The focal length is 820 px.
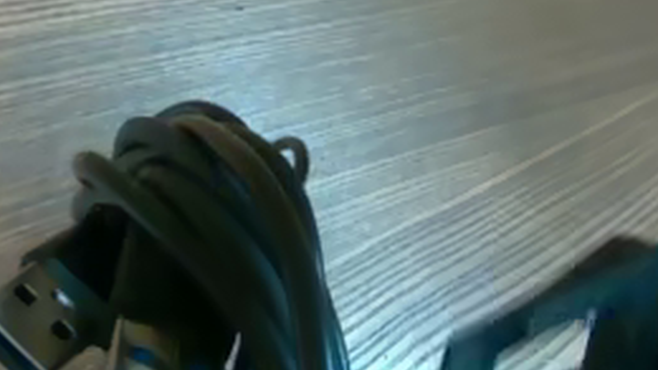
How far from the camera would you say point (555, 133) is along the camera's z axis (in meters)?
0.47

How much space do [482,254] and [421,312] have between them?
2.09 inches

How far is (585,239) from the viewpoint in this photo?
1.572 feet

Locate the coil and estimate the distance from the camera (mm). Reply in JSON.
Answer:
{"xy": [244, 295], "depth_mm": 89}

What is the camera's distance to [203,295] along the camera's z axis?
94mm

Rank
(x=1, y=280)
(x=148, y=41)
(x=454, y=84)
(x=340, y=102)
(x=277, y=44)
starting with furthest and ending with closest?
(x=454, y=84) > (x=340, y=102) > (x=277, y=44) > (x=148, y=41) > (x=1, y=280)

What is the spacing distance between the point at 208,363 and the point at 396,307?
0.28 m

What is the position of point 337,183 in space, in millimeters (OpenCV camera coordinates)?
(4, -1, 350)

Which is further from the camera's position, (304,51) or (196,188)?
(304,51)

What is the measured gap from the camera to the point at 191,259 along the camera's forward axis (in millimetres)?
91

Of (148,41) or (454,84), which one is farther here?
(454,84)

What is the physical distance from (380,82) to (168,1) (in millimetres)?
112

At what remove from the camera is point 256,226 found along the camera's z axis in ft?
0.31

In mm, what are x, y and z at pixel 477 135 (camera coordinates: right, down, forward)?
(75, -25, 417)

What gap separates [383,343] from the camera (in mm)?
361

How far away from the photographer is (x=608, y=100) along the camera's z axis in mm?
512

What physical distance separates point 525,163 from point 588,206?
0.219ft

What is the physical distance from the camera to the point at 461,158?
407 mm
